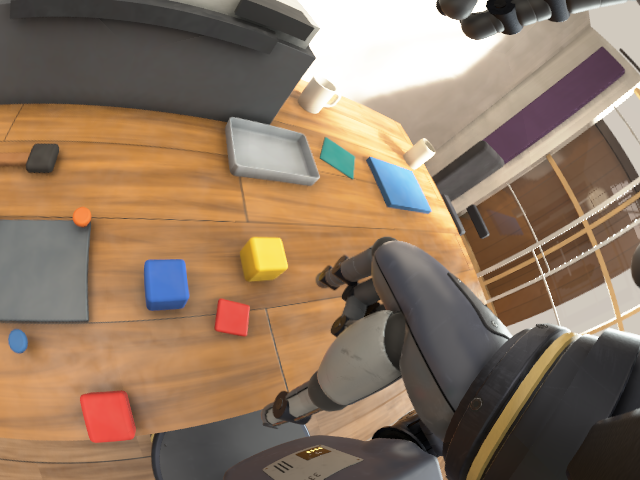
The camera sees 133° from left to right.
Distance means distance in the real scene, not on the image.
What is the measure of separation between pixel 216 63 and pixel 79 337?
447 millimetres

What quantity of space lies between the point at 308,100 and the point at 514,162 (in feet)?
7.833

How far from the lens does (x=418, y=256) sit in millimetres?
115

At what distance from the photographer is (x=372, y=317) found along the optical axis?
0.328ft

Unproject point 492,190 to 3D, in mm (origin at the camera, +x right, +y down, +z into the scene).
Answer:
(1687, -484, 2296)

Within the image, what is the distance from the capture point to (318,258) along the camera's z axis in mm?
478

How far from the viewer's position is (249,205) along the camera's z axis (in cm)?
44.4

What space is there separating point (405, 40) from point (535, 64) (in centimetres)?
156.6

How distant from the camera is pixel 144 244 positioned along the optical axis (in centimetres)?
31.2

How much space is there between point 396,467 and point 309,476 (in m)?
0.124

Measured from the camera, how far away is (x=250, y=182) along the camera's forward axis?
0.468 m

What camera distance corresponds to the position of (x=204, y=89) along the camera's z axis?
411mm

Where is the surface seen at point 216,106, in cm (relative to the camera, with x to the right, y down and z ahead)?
(-19.7, -25.4, 45.6)

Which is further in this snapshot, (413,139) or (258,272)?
(413,139)

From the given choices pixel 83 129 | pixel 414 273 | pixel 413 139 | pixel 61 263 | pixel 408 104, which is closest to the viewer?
pixel 414 273

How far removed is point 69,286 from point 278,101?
18.67 inches

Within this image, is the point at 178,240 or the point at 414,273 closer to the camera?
the point at 414,273

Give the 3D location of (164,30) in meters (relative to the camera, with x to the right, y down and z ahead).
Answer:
(-0.233, -0.314, 0.280)

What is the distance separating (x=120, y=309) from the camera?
0.259m

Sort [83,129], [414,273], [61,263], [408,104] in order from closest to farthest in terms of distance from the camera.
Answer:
1. [414,273]
2. [61,263]
3. [83,129]
4. [408,104]

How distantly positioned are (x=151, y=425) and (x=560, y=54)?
136.64 inches

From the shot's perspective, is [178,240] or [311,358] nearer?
[178,240]

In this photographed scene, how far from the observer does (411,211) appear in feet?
2.514
